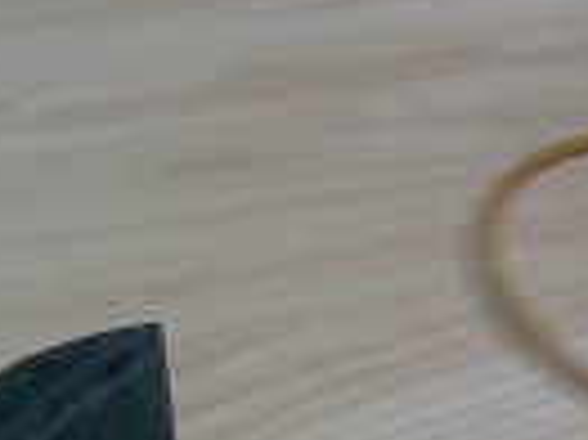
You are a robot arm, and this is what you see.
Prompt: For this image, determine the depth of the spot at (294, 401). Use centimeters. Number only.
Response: 23.4

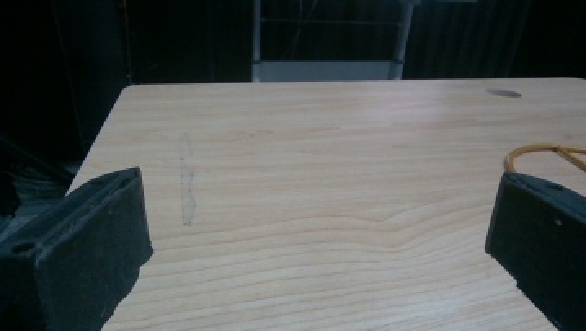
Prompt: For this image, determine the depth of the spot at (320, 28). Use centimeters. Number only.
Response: 190.5

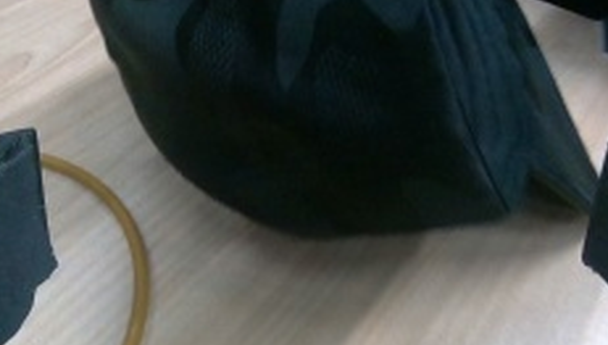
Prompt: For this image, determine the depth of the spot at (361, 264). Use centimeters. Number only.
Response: 23.2

